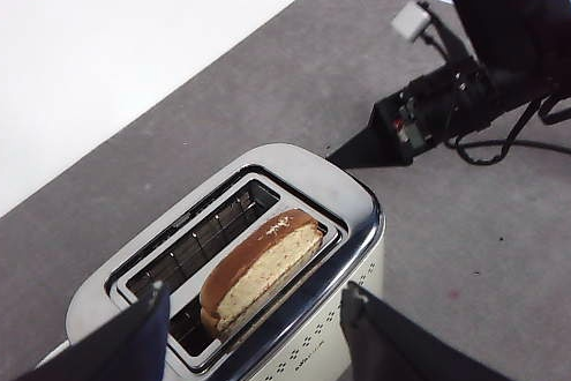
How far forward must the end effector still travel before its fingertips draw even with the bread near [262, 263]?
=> 207 millimetres
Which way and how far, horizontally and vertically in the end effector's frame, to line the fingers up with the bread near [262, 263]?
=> 4 millimetres right, then 99 millimetres down
